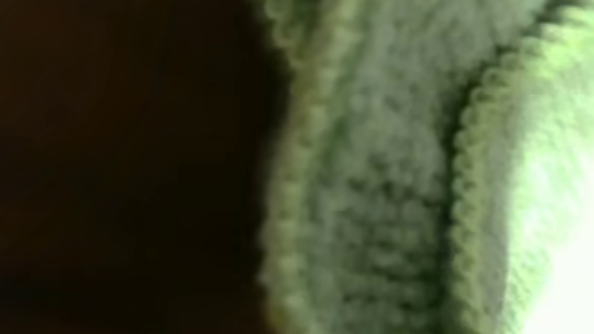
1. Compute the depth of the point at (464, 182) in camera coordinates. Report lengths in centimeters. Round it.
9
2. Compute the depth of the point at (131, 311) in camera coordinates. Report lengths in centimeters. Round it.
9
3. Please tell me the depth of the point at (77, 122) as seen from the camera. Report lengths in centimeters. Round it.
8
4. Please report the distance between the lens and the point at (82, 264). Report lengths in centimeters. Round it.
8
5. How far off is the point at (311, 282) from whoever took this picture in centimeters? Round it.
7
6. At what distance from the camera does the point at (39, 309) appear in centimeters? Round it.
8
